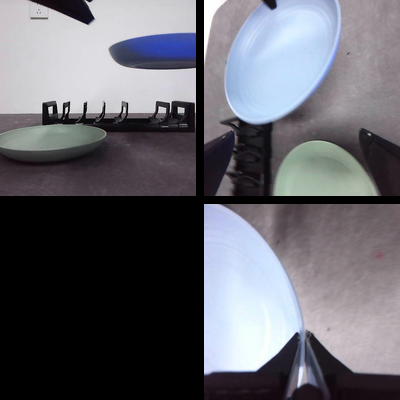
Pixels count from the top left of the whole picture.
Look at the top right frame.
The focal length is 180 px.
**What's the camera's distance to the green plate seen at column 325, row 169?**
33.5 centimetres

**Determine whether the blue plate seen at column 282, row 61 is positioned at a distance of less than 48 centimetres from the camera. (yes/no)**
yes

**How far is the spot at column 309, row 114 from me, looking through this camera?**
39.2 centimetres

**Work out how far the spot at column 398, row 40 is from the camera's viewpoint.**
32.3 centimetres

**Need to know how much deeper the spot at column 216, row 56 is than the spot at column 225, row 170.**
63.6 centimetres

**Where along the depth axis is the spot at column 277, row 75, counting from the camera?**
28.3 centimetres

